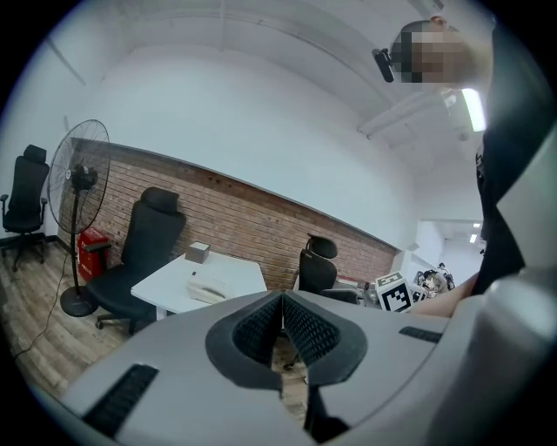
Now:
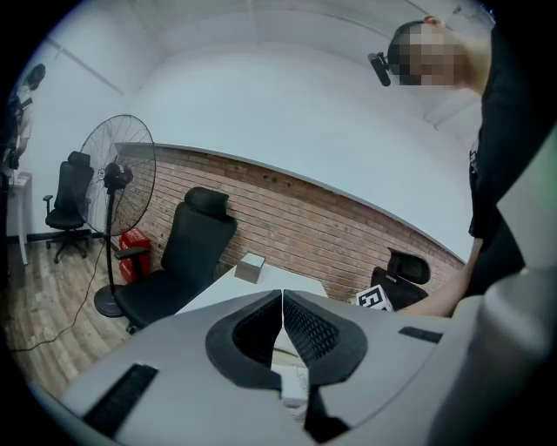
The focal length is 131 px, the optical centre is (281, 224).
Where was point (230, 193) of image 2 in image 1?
[180, 192]
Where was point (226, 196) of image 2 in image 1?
[177, 195]
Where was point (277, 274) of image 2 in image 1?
[222, 260]
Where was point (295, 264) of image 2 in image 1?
[237, 251]
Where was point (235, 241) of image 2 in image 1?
[185, 234]
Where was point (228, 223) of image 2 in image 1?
[178, 218]
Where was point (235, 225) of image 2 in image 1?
[184, 220]
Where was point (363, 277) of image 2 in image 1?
[295, 259]
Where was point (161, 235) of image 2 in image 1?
[118, 233]
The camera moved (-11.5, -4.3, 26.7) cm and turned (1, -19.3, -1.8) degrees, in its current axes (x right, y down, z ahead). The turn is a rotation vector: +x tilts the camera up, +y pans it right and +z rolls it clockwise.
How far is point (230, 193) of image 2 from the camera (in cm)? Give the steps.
Match in image 1: (180, 192)
Lens distortion: too large to triangulate
Depth by eye ≈ 98.1 cm
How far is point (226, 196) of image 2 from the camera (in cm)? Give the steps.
Match in image 1: (177, 195)
Lens distortion: too large to triangulate
Depth by eye ≈ 87.4 cm
